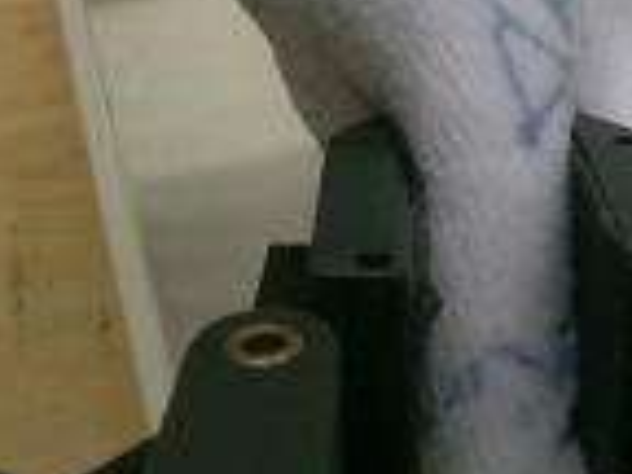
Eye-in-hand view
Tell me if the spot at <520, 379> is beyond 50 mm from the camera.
yes

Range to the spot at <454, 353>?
That's 90 mm.

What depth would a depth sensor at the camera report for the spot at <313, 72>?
That's 105 mm.

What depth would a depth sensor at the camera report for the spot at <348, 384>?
Looks like 79 mm.

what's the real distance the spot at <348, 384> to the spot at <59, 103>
Roughly 244 mm in a straight line.

